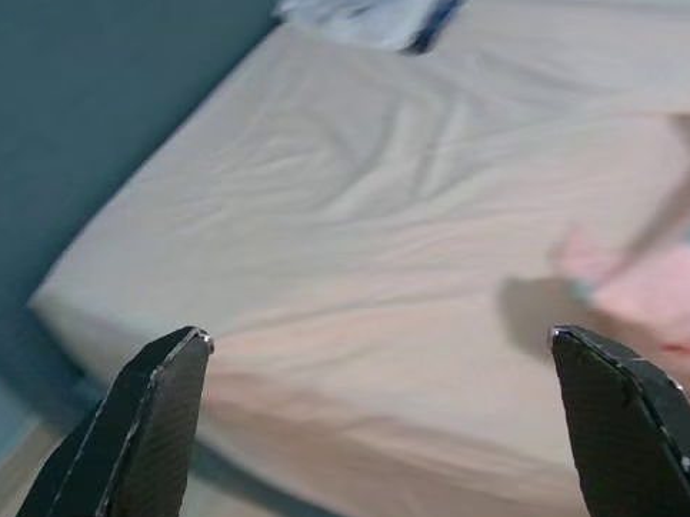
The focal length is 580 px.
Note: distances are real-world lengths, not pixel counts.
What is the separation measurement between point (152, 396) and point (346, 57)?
3.165 ft

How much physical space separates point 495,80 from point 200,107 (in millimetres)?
448

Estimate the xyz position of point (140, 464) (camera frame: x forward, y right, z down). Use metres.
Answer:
(0.074, -0.026, 0.027)

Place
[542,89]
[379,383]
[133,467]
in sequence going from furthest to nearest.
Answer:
[542,89] → [379,383] → [133,467]

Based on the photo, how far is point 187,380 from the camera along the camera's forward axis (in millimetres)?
97

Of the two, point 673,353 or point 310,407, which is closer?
point 673,353

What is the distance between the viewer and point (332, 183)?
0.775m

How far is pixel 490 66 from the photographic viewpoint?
903mm

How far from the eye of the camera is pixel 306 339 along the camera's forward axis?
583 millimetres

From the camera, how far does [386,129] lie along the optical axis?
83.2 centimetres

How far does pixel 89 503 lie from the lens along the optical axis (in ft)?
0.213

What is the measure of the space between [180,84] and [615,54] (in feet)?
2.138

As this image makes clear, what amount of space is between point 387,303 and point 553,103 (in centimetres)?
41.6

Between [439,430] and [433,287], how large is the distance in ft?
0.517

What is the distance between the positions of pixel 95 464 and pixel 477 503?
48.8 centimetres

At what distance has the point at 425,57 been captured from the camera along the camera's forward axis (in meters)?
0.952

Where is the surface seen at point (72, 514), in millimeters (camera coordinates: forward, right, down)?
(64, -31, 29)

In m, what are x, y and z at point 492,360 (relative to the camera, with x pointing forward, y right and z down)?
(0.530, 0.134, 0.093)

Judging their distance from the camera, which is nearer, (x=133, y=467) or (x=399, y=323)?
(x=133, y=467)

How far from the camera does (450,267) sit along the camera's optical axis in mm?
617

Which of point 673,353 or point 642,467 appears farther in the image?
point 673,353

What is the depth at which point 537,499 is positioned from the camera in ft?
1.520

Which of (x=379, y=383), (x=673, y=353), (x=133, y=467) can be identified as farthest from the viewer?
(x=379, y=383)
